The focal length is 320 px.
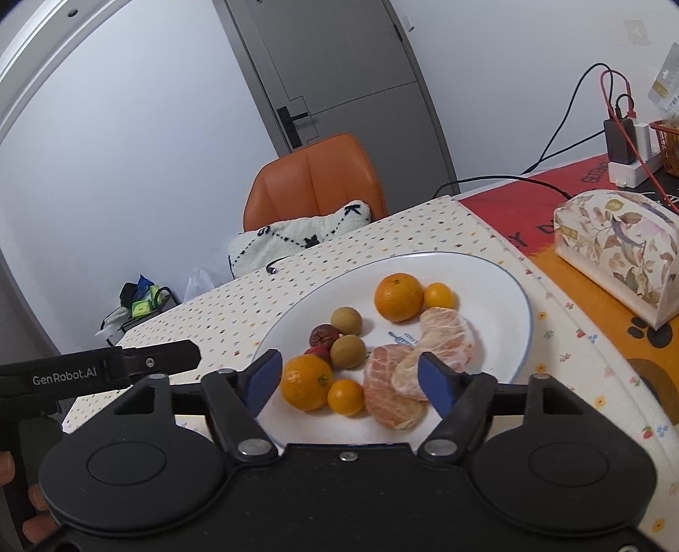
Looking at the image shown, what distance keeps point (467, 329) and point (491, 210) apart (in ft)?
0.907

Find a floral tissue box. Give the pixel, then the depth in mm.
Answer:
(615, 251), 174 mm

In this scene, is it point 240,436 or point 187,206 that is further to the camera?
point 187,206

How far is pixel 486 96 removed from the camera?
0.989 m

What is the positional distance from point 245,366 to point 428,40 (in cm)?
157.3

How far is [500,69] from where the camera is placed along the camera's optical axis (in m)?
0.806

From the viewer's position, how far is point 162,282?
184.4 centimetres

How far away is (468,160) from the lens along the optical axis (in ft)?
4.709

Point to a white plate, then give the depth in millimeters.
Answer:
(501, 280), 214 millimeters

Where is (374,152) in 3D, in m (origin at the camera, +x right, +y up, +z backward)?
(0.145, 0.703, -1.640)

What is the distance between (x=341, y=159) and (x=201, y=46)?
4.290 ft

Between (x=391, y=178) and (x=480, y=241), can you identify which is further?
(x=391, y=178)

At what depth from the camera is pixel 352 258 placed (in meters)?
0.442

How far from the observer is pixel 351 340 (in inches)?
9.40

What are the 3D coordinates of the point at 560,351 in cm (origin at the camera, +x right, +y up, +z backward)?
(14.2, -4.7, -17.5)

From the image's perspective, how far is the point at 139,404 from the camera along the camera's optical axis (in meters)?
0.070

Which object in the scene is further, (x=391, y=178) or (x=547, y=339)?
(x=391, y=178)

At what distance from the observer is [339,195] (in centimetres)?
92.0

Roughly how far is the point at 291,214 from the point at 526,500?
1014mm
